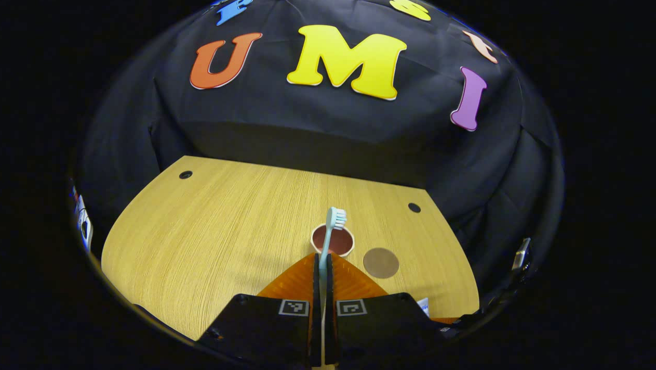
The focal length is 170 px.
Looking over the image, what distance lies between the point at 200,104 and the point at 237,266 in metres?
0.68

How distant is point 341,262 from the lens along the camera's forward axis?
0.12 metres

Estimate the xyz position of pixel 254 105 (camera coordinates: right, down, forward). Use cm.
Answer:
(-26.4, -32.9, 49.8)

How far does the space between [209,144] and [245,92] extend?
300 millimetres

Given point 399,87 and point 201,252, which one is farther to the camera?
point 399,87

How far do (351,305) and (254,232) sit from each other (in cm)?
36.1

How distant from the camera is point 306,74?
445 millimetres

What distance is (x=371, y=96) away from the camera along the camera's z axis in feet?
1.64

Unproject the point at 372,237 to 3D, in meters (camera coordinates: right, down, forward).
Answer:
(0.123, 0.163, 0.429)

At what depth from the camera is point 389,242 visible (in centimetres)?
42.3

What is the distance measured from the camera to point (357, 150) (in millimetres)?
630

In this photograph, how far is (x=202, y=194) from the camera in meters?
0.42

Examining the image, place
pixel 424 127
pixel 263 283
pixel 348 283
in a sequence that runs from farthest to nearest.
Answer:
pixel 424 127
pixel 263 283
pixel 348 283

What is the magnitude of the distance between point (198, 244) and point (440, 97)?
939 millimetres

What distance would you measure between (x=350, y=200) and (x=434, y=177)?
498 millimetres

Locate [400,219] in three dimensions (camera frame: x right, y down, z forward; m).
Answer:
(0.248, 0.135, 0.522)

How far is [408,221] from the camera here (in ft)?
1.71

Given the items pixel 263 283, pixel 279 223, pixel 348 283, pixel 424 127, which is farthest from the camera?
pixel 424 127

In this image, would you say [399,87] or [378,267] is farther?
[399,87]

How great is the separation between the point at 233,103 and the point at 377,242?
28.45 inches

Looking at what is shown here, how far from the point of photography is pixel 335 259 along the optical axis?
129 mm

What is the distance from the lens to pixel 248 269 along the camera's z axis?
0.897 feet
